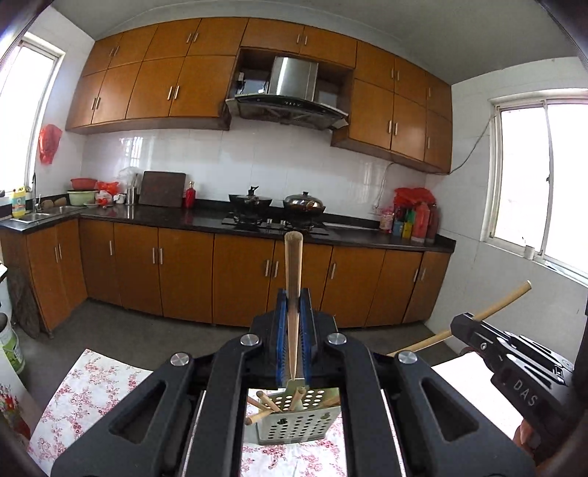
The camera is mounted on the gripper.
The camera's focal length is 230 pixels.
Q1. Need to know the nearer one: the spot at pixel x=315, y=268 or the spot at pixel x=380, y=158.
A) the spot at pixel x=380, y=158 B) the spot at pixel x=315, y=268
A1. B)

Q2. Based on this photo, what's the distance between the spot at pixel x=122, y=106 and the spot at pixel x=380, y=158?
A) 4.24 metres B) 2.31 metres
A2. B)

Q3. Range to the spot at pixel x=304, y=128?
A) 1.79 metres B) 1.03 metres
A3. A)

